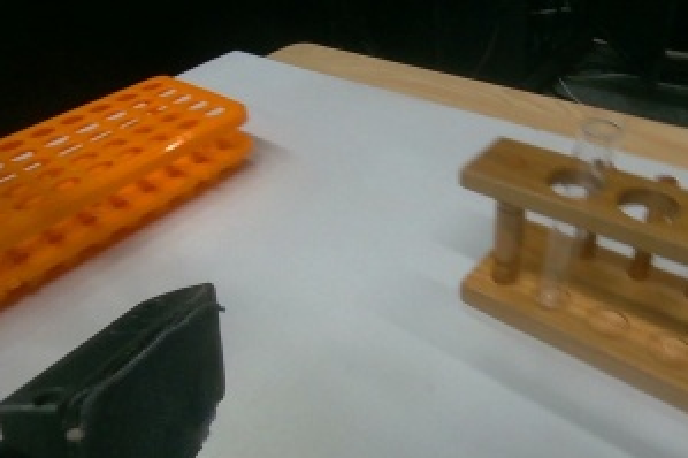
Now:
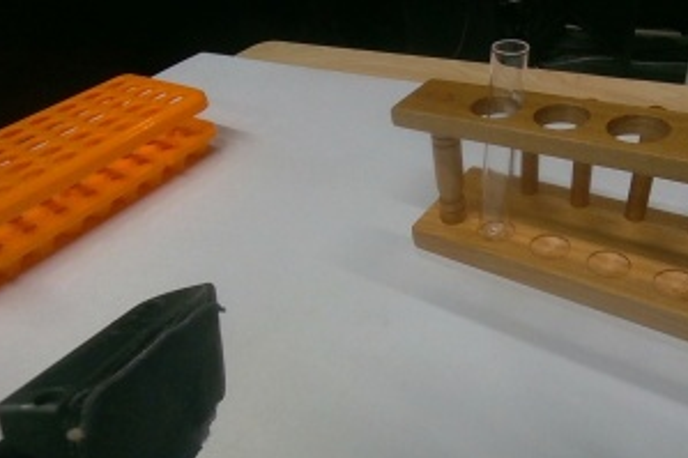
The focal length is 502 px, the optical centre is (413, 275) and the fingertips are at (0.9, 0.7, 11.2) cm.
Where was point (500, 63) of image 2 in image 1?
[588, 144]
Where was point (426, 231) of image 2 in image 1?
[476, 289]
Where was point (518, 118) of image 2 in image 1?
[600, 201]
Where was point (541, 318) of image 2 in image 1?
[595, 400]
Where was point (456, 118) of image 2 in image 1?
[531, 192]
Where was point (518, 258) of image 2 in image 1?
[574, 333]
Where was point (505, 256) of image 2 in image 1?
[559, 328]
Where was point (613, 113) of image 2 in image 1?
out of view
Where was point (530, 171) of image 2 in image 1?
[589, 236]
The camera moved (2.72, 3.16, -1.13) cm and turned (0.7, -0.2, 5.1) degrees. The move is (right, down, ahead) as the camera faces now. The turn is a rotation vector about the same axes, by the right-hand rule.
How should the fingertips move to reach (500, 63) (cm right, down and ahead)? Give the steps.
Match in image 1: (588, 144)
Lens distortion: small
Without the rotation = (588, 144) rotated by (-0.7, 0.2, -5.1) degrees = (577, 135)
Disparity in x = 577 − 500 = 77 px
Pixels from centre = 577 − 413 = 164 px
Depth = (focal length × move right − pixels from centre × move ahead) / disparity = (502 × 2.72 − 164 × (-1.13)) / 77 = (1365.44 − (-185.32)) / 77 = 1550.76 / 77 = 20.1 cm
Right of the camera = (x − centre x) × depth / focal length = (500 − 413) × 20.1 / 502 = 3.5 cm
Down from the camera = (y − centre y) × depth / focal length = (63 − 275) × 20.1 / 502 = -8.5 cm
From the fingertips = (right, down, depth) − fingertips = (3.5, -8.5, 20.1) − (0.9, 0.7, 11.2) = (2.6, -9.2, 8.9) cm
If I closed now, would that point be between the fingertips? no
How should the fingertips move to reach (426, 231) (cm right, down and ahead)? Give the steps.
Match in image 1: (476, 289)
Lens distortion: small
Without the rotation = (476, 289) rotated by (-0.7, 0.2, -5.1) degrees = (479, 289)
Disparity in y = 289 − 231 = 58 px
Pixels from centre = 289 − 275 = 14 px
Depth = (focal length × move down − pixels from centre × move ahead) / disparity = (502 × 3.16 − 14 × (-1.13)) / 58 = (1586.32 − (-15.82)) / 58 = 1602.14 / 58 = 27.6 cm
Right of the camera = (x − centre x) × depth / focal length = (426 − 413) × 27.6 / 502 = 0.7 cm
Down from the camera = (y − centre y) × depth / focal length = (231 − 275) × 27.6 / 502 = -2.4 cm
From the fingertips = (right, down, depth) − fingertips = (0.7, -2.4, 27.6) − (0.9, 0.7, 11.2) = (-0.2, -3.1, 16.4) cm
If I closed now, would that point be between the fingertips? no
